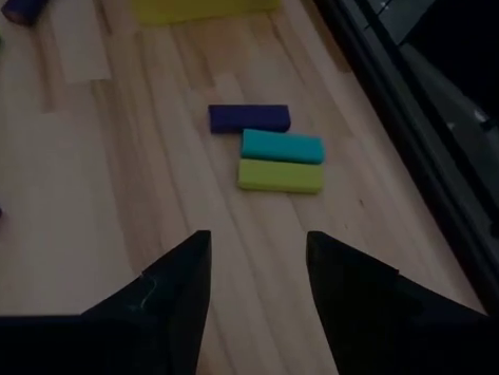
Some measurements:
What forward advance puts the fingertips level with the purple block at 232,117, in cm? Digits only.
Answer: 21.9
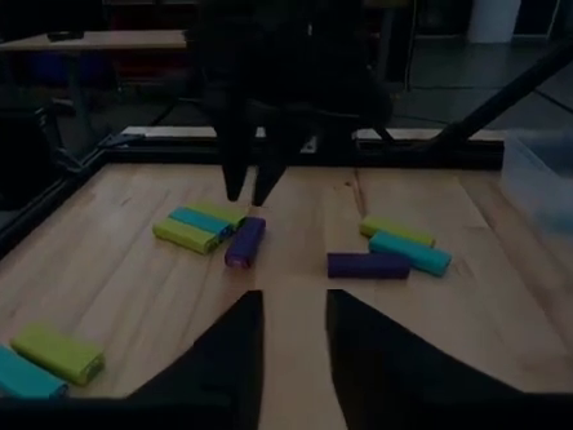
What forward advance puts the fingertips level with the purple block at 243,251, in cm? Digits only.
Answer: 29.1
